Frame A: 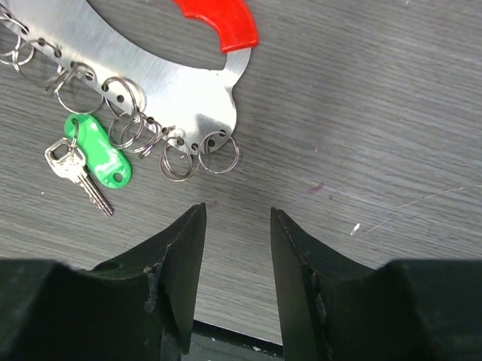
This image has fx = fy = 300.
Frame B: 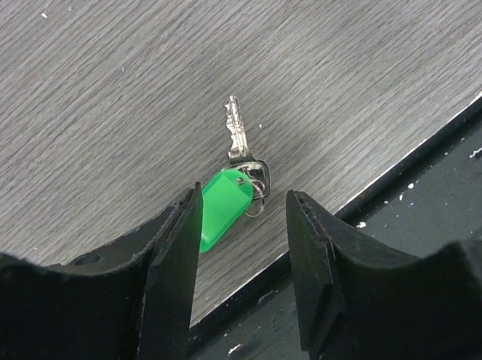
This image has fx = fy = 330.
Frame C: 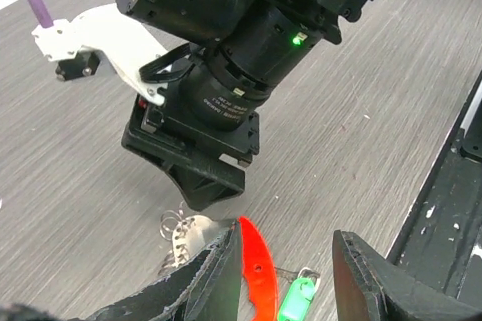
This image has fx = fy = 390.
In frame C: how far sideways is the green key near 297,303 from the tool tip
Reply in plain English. It comes to 0.4cm to the right.
